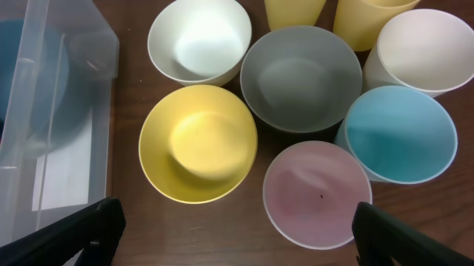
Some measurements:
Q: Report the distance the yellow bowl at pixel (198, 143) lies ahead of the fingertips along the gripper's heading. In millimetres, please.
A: 175 millimetres
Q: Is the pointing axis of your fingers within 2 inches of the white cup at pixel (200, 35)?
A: no
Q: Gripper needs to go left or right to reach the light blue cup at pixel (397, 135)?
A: right
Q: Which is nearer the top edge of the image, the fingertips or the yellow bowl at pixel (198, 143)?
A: the yellow bowl at pixel (198, 143)
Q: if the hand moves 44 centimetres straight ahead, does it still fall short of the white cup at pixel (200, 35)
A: no
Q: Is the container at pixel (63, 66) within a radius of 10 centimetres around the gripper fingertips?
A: no
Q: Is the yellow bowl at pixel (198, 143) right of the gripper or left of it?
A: left
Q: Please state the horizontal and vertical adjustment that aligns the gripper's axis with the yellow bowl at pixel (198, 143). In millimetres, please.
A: 44 millimetres left, then 57 millimetres down
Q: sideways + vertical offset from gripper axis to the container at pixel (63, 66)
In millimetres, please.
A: 158 millimetres left, then 36 millimetres up
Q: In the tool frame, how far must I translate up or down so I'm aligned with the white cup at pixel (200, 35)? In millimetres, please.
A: 55 millimetres up
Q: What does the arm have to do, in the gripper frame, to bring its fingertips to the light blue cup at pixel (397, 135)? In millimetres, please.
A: 157 millimetres right, then 28 millimetres down, then 138 millimetres forward
